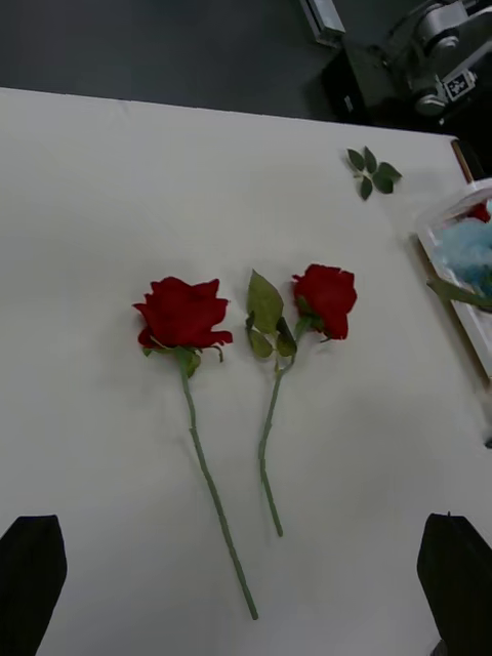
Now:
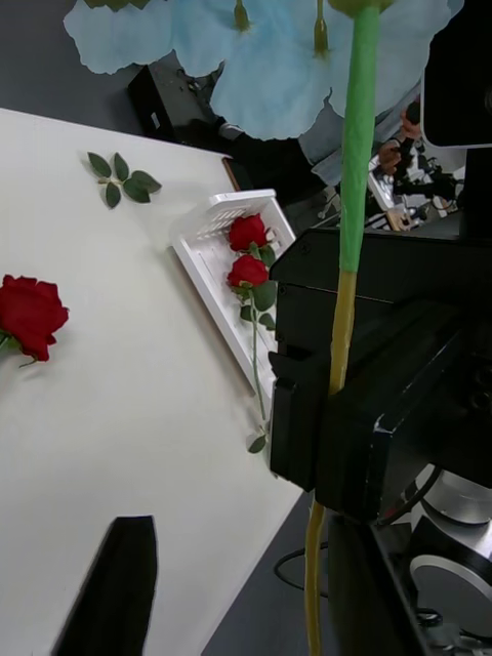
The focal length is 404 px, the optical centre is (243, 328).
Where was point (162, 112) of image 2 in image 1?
[357, 94]
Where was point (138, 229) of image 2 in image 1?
[386, 219]
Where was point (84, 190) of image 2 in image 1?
[344, 184]
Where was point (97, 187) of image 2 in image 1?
[353, 181]
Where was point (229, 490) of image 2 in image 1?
[469, 479]
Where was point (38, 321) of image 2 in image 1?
[340, 304]
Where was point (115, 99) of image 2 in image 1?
[310, 88]
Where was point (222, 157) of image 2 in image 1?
[451, 139]
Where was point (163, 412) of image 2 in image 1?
[413, 395]
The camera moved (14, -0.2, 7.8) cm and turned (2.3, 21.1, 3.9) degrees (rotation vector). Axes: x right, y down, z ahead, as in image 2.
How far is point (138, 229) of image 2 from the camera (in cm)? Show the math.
In image 1: (386, 219)
Lens distortion: small
With the camera's turn undone = (386, 219) rotated by (-2.3, -21.1, -3.9) degrees = (225, 238)
Disparity in x = 225 − 138 = 87 px
Pixels from centre = 225 − 243 = -18 px
Depth = (focal length × move right − pixels from centre × move ahead) / disparity = (404 × 14 − (-18) × 7.8) / 87 = (5656 − (-140.4)) / 87 = 5796.4 / 87 = 66.6 cm
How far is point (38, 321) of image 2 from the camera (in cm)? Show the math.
In image 1: (340, 304)
Lens distortion: small
With the camera's turn undone = (340, 304) rotated by (-2.3, -21.1, -3.9) degrees = (188, 319)
Disparity in x = 188 − 38 = 150 px
Pixels from centre = 188 − 243 = -55 px
Depth = (focal length × move right − pixels from centre × move ahead) / disparity = (404 × 14 − (-55) × 7.8) / 150 = (5656 − (-429)) / 150 = 6085 / 150 = 40.6 cm
